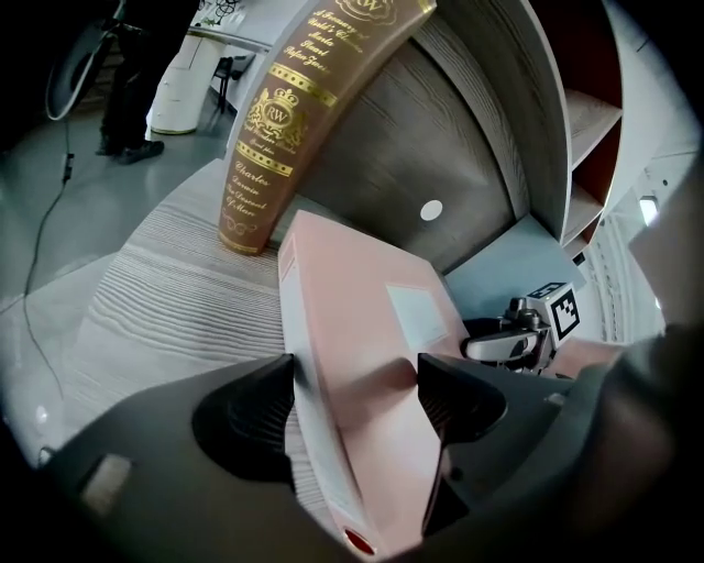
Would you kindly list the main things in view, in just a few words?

Brown book, pink binder, shelf, gripper, cable, person's legs

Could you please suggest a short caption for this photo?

Gripper holding a pink binder on a shelf

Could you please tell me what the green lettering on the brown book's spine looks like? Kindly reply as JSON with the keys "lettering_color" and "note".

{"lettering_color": "gold", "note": "The lettering on the brown spine is gold, not green."}

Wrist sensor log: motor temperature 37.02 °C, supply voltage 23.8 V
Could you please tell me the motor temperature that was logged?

The logged motor temperature is 37.02 °C.

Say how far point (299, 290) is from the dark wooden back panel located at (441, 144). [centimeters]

approx. 30.8 centimeters

